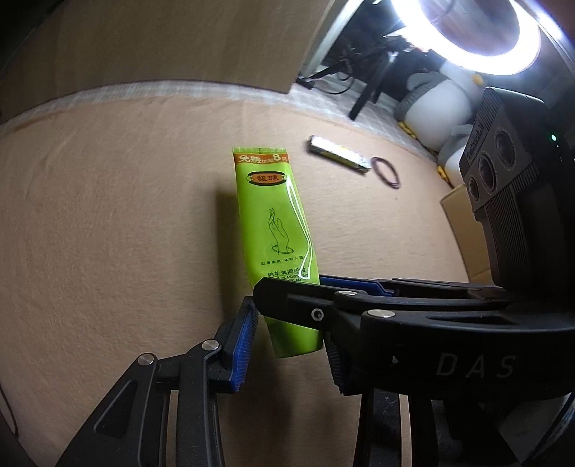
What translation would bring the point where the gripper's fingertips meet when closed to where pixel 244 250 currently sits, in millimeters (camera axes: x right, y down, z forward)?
(-27, -32, 1)

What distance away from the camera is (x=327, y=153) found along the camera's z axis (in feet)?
0.782

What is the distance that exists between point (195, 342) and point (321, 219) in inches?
5.78

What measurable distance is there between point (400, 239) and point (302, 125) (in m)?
0.185

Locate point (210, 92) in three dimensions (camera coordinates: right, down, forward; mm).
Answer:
(-102, -198, 224)

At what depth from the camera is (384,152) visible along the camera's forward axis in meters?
0.313

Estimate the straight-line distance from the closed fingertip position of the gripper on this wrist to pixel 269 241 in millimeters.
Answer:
39

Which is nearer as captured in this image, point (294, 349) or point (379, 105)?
point (294, 349)

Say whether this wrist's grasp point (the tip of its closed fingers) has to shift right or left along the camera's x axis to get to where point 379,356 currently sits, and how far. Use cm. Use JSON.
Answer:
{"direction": "right", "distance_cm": 2.2}

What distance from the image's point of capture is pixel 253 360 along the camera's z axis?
132 mm

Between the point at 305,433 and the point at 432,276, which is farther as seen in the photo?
the point at 432,276

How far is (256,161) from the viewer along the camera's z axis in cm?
16.1

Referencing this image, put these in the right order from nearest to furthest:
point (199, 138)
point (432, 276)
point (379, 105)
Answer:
1. point (199, 138)
2. point (432, 276)
3. point (379, 105)

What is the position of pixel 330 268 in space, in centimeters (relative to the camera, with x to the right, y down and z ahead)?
(3.5, 2.0, 18.4)

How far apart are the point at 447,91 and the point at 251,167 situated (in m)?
0.497

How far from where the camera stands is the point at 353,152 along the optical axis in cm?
25.4

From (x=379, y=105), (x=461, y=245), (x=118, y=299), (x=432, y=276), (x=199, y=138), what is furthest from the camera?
(x=379, y=105)

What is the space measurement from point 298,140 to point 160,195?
16.4 centimetres

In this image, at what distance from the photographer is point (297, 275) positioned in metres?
0.127

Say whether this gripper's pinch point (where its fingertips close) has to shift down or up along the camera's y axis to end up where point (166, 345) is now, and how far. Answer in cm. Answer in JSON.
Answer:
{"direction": "down", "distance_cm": 2.8}

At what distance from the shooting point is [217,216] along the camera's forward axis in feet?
0.535

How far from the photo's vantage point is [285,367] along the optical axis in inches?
5.43

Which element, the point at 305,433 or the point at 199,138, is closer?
the point at 305,433

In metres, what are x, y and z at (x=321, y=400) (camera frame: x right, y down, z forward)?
(0.024, 0.117, 0.136)

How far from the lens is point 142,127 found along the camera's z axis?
165 mm

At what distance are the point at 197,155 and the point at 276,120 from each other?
0.379ft

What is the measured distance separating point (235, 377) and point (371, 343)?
0.146 feet
